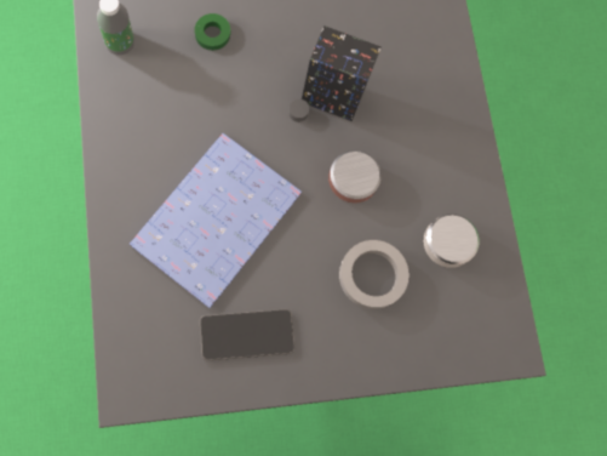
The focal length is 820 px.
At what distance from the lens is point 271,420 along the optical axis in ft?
6.65

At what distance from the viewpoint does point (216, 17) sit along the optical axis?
56.93 inches

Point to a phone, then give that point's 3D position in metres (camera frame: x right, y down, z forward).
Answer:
[246,335], at (-0.092, 0.172, 1.328)

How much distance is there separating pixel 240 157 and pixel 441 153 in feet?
1.14

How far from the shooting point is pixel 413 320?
1366mm

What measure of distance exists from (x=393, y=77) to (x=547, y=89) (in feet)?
3.22

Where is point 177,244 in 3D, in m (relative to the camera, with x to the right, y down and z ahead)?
(-0.208, 0.027, 1.351)

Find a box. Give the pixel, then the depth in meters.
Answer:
(338, 73), 1.282 meters

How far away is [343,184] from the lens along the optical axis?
137.5 centimetres

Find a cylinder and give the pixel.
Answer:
[298,110]

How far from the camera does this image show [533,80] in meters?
2.30

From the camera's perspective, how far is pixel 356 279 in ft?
4.51

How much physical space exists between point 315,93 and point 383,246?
10.99 inches

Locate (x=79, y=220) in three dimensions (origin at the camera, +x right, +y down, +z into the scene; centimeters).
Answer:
(-58.0, -2.0, 210.0)

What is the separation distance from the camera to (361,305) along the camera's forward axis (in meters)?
1.35

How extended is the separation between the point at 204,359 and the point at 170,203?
0.864 ft

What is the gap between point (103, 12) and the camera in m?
1.31
